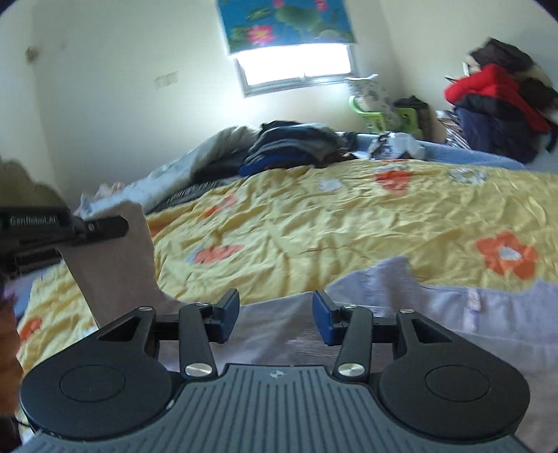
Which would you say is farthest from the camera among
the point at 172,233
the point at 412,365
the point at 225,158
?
the point at 225,158

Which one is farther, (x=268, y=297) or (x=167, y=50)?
(x=167, y=50)

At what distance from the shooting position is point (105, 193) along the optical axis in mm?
1156

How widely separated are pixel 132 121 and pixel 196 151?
44.13 inches

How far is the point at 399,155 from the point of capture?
699 millimetres

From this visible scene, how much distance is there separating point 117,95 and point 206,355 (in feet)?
7.386

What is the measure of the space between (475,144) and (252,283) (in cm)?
139.3

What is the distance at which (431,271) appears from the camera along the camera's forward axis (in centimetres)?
25.5

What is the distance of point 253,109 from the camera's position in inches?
78.10

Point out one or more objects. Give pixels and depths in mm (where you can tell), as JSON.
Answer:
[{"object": "garment", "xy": [436, 314]}, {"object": "cloth", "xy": [119, 275]}, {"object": "yellow flowered bedspread", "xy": [314, 223], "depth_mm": 421}]

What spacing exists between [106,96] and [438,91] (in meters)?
2.897

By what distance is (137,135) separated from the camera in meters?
1.757

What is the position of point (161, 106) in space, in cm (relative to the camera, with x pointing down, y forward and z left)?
(-99.9, 173.8, 89.2)

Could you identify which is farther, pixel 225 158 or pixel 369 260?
pixel 225 158

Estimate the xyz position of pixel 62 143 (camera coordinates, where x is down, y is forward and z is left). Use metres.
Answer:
(-0.756, 1.525, 1.778)

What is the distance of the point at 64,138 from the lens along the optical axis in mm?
1521

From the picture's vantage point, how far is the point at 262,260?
364mm

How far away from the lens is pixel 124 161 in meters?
1.794
